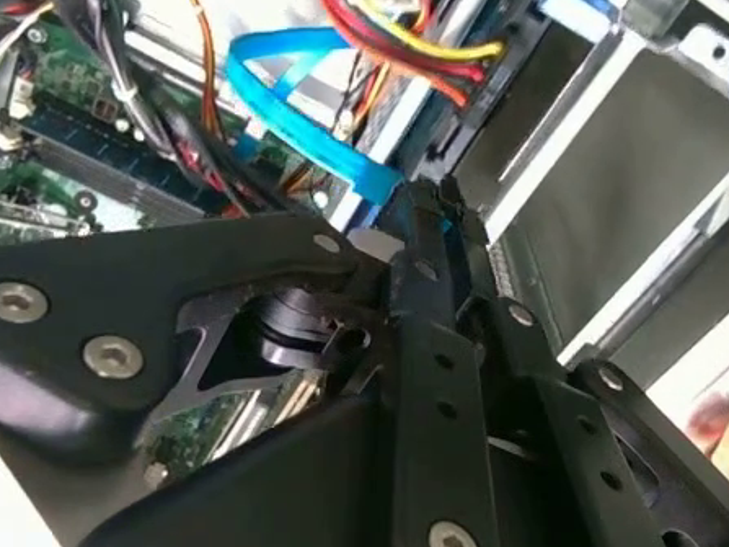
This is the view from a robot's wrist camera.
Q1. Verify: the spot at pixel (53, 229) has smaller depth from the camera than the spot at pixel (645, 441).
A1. No.

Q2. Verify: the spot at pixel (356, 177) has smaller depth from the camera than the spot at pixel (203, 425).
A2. Yes.

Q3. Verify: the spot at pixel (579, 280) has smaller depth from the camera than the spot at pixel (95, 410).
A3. No.

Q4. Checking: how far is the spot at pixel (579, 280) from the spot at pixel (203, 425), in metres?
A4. 0.272m.

